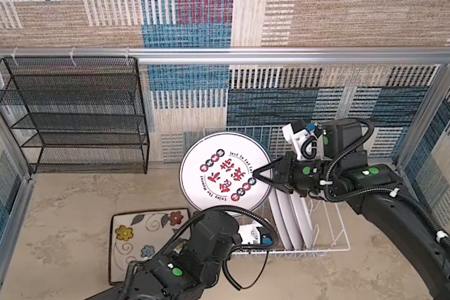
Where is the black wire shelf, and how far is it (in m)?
(75, 115), 1.121 m
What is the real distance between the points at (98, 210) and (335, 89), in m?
0.75
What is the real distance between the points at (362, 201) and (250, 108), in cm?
58.2
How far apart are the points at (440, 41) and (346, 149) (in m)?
0.56
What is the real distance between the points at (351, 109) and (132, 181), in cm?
67.9
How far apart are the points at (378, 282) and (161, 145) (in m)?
0.72
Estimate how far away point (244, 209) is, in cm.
60.8
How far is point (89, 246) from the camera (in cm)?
104.9
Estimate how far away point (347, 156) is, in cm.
65.7
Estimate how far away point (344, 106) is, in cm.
112.4
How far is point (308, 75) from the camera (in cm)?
104.5
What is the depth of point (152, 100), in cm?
109.5
